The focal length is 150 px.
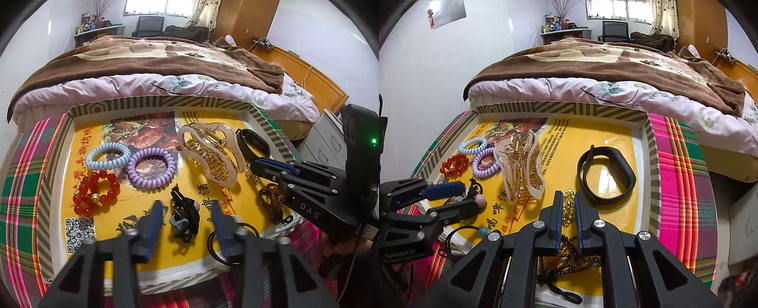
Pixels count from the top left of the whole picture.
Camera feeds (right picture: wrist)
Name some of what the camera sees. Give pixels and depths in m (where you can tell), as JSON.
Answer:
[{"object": "gold chain", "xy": [568, 208]}, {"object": "black wristband", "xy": [625, 166], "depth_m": 0.139}]

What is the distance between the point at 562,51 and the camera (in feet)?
2.35

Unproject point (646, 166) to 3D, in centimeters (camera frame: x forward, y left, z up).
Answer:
(14.7, -8.9, -0.8)

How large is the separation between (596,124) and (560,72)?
0.45m

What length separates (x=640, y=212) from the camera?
125 mm

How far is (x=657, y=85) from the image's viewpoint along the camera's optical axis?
0.42m

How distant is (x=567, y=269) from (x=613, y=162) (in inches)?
4.53

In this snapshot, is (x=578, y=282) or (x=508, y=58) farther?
(x=508, y=58)

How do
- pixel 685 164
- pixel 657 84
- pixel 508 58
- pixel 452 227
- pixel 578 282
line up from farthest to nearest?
pixel 508 58 > pixel 657 84 > pixel 685 164 > pixel 452 227 > pixel 578 282

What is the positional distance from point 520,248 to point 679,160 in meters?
0.21

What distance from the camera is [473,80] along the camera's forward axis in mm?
600

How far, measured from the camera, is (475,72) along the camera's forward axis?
1.10m

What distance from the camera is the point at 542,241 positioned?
2.72 inches

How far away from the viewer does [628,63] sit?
0.59 meters

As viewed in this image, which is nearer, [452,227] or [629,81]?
[452,227]

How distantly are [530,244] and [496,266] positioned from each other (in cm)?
2.2

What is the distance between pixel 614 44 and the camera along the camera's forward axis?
118.0 centimetres

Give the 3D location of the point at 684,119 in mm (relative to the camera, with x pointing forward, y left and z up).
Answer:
(338, -368, 127)
